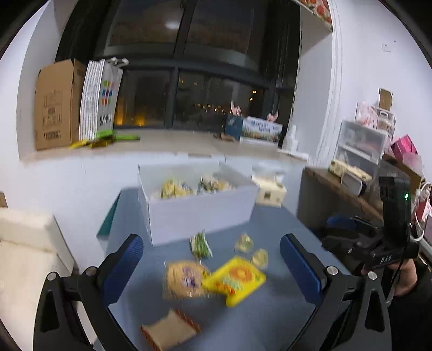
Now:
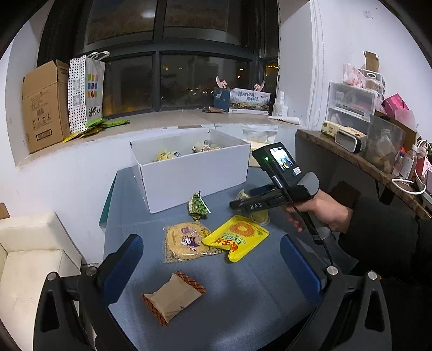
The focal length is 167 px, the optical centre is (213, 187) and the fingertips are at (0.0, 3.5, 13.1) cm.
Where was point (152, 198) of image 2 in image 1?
[155, 230]
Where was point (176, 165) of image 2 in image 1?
[184, 205]
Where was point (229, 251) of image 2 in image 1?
[226, 296]
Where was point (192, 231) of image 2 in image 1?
[193, 271]
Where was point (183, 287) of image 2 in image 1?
[180, 325]
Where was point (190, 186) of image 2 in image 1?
[195, 224]
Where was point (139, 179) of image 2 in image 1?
[144, 207]
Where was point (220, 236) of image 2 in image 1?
[219, 280]
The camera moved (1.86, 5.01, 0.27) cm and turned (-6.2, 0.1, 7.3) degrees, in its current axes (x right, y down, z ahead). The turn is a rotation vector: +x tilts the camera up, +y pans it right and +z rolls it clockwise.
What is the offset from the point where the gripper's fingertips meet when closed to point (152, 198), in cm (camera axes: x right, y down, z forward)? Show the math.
Same point in image 1: (155, 230)
Lens distortion: too large to triangulate
Depth by eye: about 33.4 cm
Right of the camera: about -12.8 cm
Down from the camera: about 2.4 cm
From the fingertips = (right, down, depth) - fingertips = (-12.8, 2.4, 33.4) - (0.0, 3.5, 13.1) = (-12.8, -1.1, 20.3) cm
Between the fingers? no
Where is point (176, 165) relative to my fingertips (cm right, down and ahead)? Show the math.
Same point in image 1: (184, 205)
Lens distortion: small
Corrected for the turn = (184, 205) rotated by (6.2, -0.1, -7.3) degrees = (185, 190)
Shift in y = 190 - 165 = 25 px
Pixels from centre = 190 - 187 = 3 px
Depth = (focal length * move down - pixels from centre * move ahead) / shift = (167 * 5.01 - 3 * 0.27) / 25 = (836.67 - 0.81) / 25 = 835.86 / 25 = 33.4 cm
Right of the camera = (x - centre x) * depth / focal length = (176 - 213) * 33.4 / 167 = -7.4 cm
Down from the camera = (y - centre y) * depth / focal length = (165 - 187) * 33.4 / 167 = -4.4 cm
From the fingertips = (right, down, depth) - fingertips = (-7.4, -4.4, 33.4) - (0.0, 3.5, 13.1) = (-7.4, -7.9, 20.3) cm
Between the fingers? no
